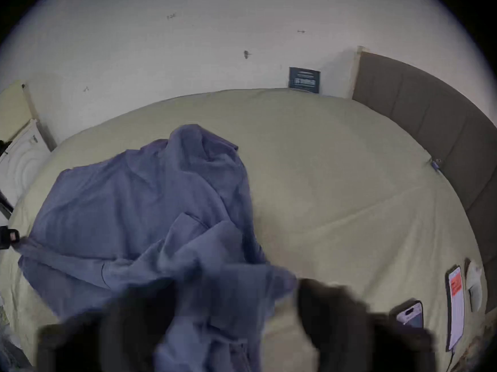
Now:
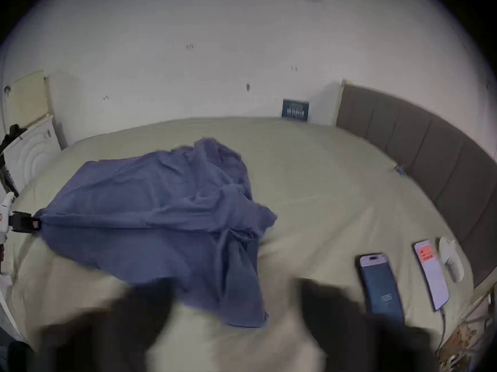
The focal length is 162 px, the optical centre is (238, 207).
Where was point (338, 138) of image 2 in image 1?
[361, 116]
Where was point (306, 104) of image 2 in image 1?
[317, 72]
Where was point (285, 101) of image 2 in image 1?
[292, 69]
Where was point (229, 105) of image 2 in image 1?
[225, 77]
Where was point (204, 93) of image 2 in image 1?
[194, 67]
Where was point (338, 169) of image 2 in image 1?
[371, 164]
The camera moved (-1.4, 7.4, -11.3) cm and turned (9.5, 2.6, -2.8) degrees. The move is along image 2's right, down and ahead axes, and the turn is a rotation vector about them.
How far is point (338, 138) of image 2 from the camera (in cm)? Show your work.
In image 1: (361, 116)
Lens distortion: too large to triangulate
Depth by eye ≈ 57.9 cm
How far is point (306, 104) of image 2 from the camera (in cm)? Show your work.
In image 1: (317, 72)
Lens distortion: too large to triangulate
Depth by eye ≈ 83.6 cm
